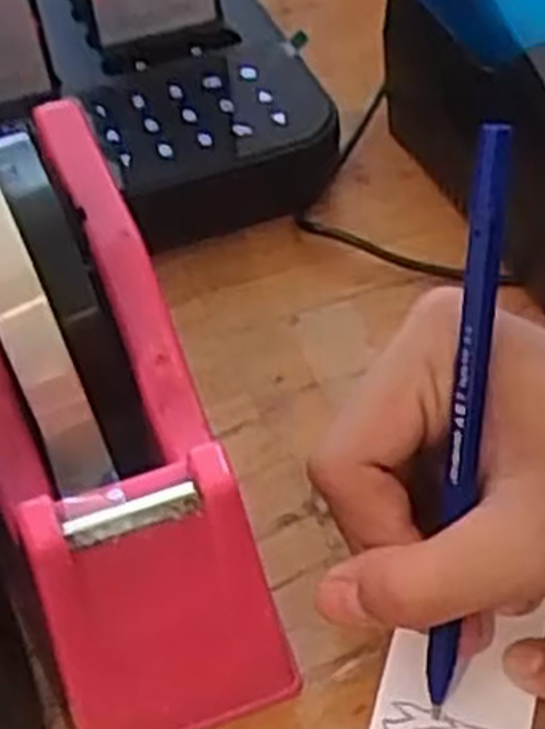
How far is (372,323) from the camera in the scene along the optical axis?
370 millimetres

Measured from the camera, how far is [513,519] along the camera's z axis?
0.249 metres

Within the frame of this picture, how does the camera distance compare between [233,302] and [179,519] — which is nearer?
[179,519]

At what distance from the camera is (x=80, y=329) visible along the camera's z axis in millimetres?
262

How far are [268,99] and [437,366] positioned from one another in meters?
0.180

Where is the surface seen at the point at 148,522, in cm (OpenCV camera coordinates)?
(-2.5, 3.2, 22.5)

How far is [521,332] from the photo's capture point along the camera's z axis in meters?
0.261

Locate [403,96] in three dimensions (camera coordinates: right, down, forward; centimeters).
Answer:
(5.1, -10.1, 43.0)

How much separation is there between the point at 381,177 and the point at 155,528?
9.17 inches

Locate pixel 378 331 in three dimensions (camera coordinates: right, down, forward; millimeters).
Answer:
(35, -11, 367)

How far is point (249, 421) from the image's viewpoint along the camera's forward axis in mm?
345

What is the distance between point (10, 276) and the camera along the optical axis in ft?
0.844

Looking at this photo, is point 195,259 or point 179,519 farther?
point 195,259

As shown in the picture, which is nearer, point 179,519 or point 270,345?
point 179,519

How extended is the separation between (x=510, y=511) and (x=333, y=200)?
19.5 centimetres

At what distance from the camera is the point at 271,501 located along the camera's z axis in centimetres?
32.2

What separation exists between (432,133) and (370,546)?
0.678 ft

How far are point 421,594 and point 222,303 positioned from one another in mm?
166

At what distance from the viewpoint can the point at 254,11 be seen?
44.8 centimetres

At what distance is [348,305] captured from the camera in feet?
1.238

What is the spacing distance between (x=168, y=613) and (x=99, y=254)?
3.84 inches
